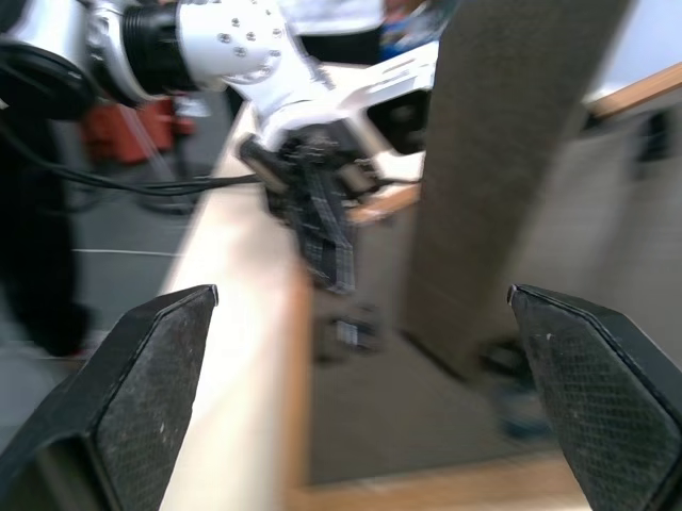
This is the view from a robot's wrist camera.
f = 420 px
Question: Depth comparison between pixel <624, 325> and pixel <338, 215>: which is farther? Return JSON.
Answer: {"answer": "pixel <338, 215>"}

Question: Which is closer to where the photo was taken from, pixel <618, 413> or pixel <193, 23>? Return JSON.
Answer: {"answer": "pixel <618, 413>"}

Question: What's the camera depth reading for pixel <344, 233> (cm)? Return JSON.
Answer: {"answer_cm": 17.7}

Question: Find the depth of pixel <280, 49>. Give it in cm. Return JSON.
Answer: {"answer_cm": 25.8}

Question: Compute the depth of pixel <131, 375> in camera coordinates. Give it in cm. Return JSON.
Answer: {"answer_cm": 6.1}

